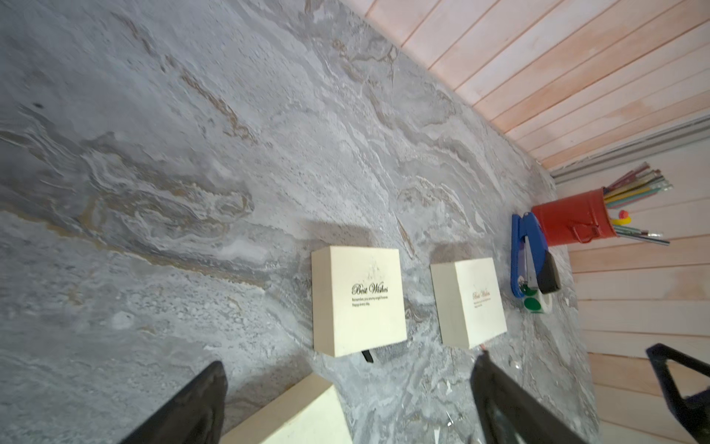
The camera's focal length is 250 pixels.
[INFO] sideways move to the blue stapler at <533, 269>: 311 millimetres to the right
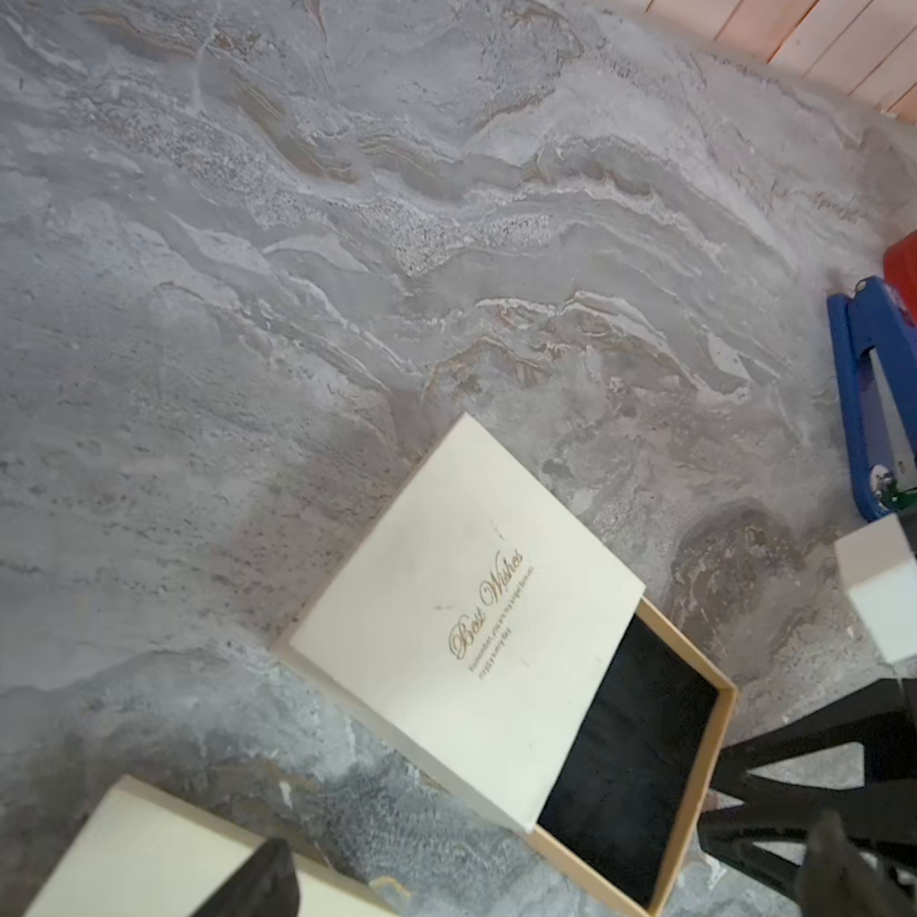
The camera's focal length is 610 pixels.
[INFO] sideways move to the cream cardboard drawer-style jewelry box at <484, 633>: 21 millimetres to the left
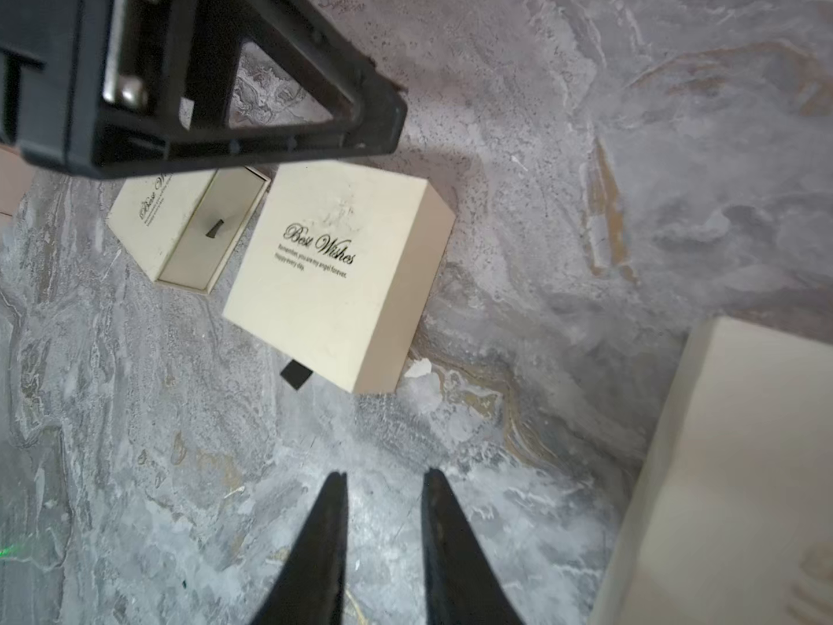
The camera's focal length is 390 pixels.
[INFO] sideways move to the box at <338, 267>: 21 millimetres to the left
